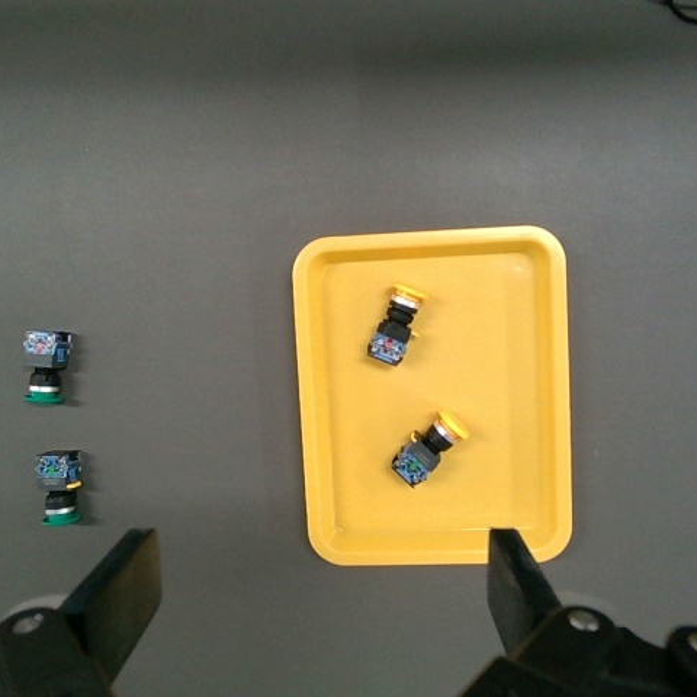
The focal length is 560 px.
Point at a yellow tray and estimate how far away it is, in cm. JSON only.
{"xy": [485, 362], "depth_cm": 57.6}
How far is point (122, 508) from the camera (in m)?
0.627
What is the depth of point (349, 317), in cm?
58.4
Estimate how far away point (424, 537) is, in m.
0.588
